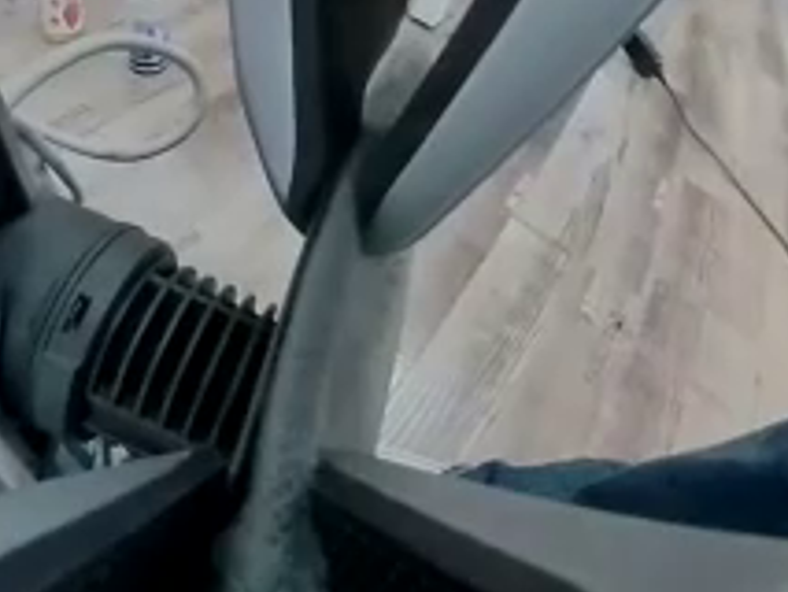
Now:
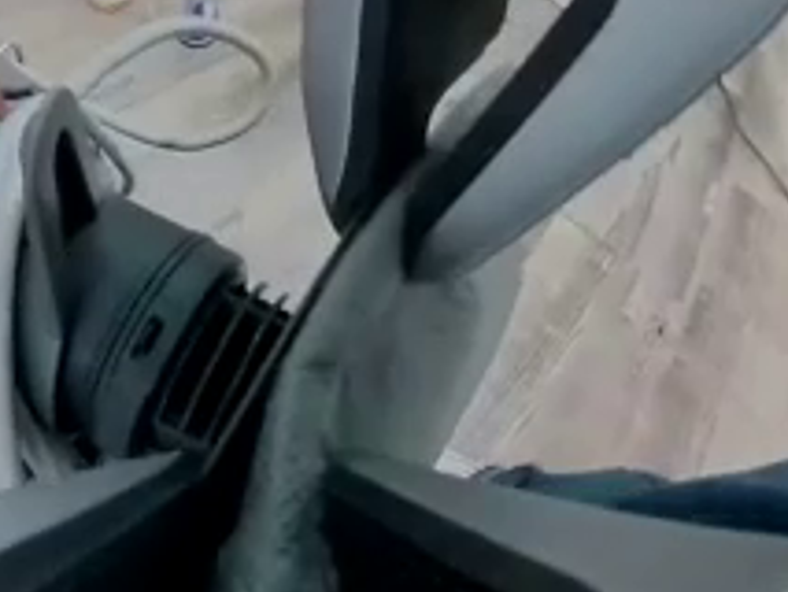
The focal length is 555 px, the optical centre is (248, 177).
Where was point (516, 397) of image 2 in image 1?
[479, 396]
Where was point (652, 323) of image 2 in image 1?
[611, 318]
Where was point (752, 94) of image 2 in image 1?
[697, 91]
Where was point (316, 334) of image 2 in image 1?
moved
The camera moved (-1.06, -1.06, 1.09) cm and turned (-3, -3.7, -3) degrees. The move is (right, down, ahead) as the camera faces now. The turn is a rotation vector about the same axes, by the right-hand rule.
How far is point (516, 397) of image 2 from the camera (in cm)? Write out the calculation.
Match in image 1: (479, 396)
Lens distortion: too large to triangulate
Estimated depth ≈ 51.5 cm
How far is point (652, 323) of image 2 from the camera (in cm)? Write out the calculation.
Match in image 1: (611, 318)
Lens distortion: too large to triangulate
Estimated depth ≈ 57.5 cm
